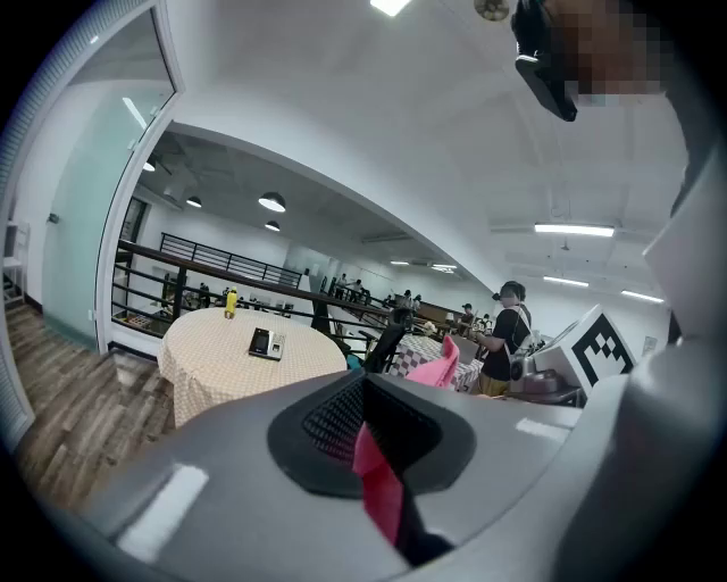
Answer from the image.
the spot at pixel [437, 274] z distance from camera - 840.1 centimeters.
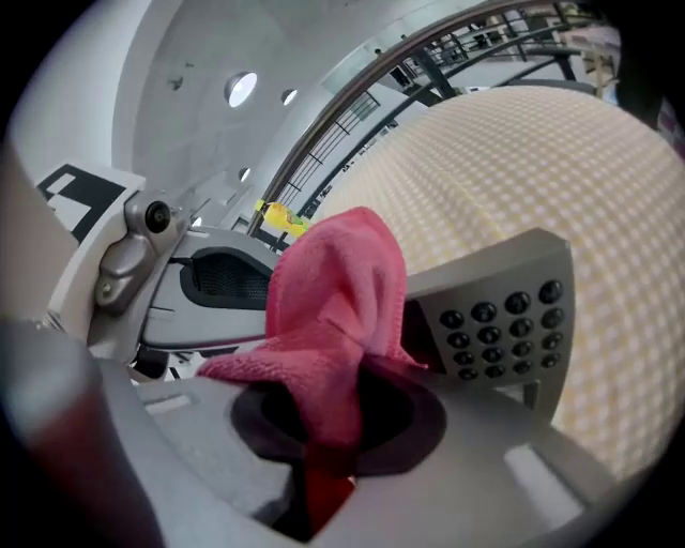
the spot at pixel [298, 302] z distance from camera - 7.3 centimeters.
